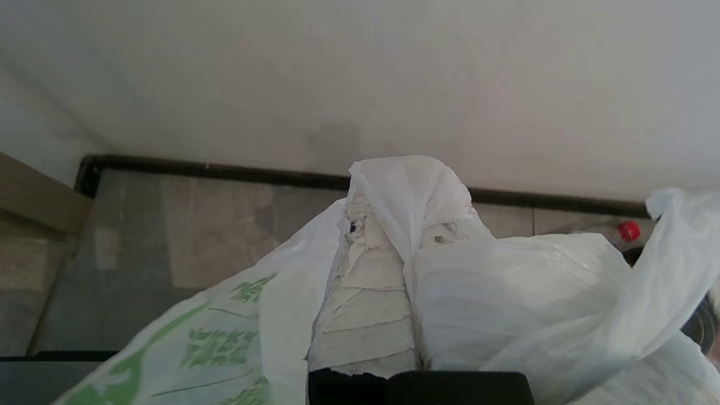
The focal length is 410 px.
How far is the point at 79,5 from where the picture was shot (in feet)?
1.249

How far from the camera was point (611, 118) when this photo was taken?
0.462 m

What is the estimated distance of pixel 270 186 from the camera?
0.743 meters

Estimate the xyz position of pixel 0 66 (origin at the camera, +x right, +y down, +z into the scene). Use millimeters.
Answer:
(-441, -167, 498)

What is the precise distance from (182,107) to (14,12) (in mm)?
188

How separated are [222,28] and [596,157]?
19.45 inches

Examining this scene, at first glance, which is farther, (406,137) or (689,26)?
(406,137)

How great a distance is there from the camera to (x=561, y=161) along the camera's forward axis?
1.887 feet

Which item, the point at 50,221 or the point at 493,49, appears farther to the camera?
the point at 50,221

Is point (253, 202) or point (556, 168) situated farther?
point (253, 202)

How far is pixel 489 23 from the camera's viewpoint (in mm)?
350

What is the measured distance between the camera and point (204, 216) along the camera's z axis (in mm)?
729

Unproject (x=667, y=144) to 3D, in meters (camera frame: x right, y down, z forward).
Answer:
(0.385, -0.073, 0.502)

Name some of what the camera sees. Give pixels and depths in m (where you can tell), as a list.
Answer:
- wall (398, 54): 0.400 m
- floor (208, 226): 0.722 m
- trash bag (513, 289)

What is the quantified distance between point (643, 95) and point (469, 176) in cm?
27.5

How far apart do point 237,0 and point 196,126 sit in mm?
279

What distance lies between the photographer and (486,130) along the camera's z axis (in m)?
0.514

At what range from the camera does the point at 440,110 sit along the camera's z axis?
484 millimetres
